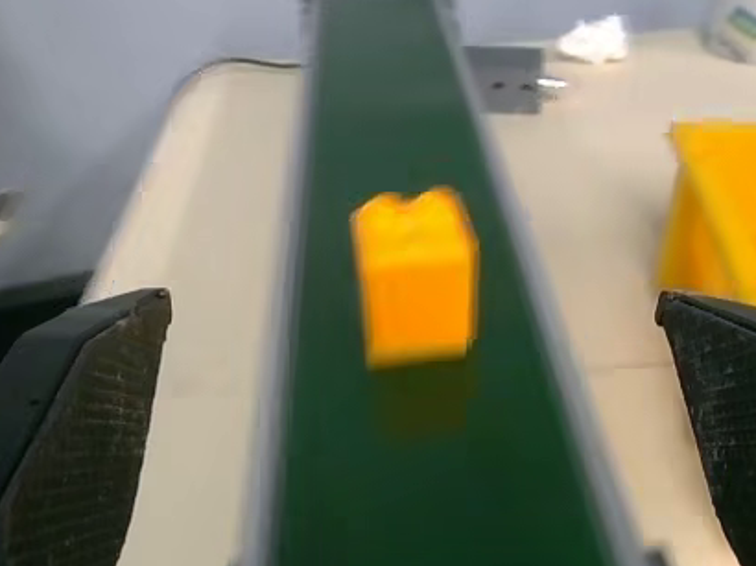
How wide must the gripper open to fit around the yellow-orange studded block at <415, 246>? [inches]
1.2

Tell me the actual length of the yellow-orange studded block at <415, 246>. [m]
0.045

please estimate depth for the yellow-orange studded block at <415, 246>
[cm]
19.5

